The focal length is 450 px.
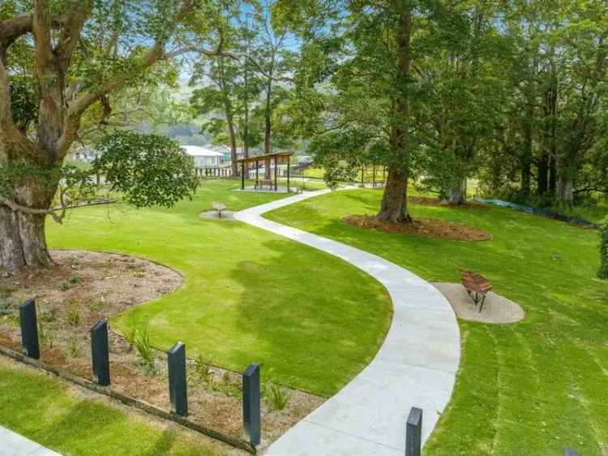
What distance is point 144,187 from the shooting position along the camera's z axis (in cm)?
909

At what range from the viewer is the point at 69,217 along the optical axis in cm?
1816

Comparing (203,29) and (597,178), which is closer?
(203,29)

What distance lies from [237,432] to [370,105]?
49.6ft

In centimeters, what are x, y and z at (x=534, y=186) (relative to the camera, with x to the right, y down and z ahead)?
(1729, -313, 3397)

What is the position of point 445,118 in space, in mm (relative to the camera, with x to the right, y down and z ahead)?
(7263, -5640, 23266)

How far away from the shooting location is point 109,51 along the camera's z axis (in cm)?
974

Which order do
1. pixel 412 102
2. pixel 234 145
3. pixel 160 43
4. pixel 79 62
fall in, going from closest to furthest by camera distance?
pixel 160 43 < pixel 79 62 < pixel 412 102 < pixel 234 145

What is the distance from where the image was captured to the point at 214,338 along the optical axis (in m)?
7.72

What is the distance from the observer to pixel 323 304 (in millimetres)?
9805

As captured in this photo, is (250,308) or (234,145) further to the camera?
(234,145)

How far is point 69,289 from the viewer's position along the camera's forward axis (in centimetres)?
974

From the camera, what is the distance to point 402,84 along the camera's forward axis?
54.3 ft

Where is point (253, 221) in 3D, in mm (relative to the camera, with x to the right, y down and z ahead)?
(-2247, -306, 20094)

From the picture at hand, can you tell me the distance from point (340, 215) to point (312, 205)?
8.51 ft

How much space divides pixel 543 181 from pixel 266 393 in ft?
102

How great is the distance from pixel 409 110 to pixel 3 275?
16920 mm

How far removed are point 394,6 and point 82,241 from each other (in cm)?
1304

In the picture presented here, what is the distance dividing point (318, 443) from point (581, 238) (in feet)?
65.3

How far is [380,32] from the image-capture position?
1641 centimetres

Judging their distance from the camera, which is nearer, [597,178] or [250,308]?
[250,308]

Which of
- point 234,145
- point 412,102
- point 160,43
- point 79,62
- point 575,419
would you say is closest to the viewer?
point 575,419

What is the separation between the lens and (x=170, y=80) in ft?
42.9
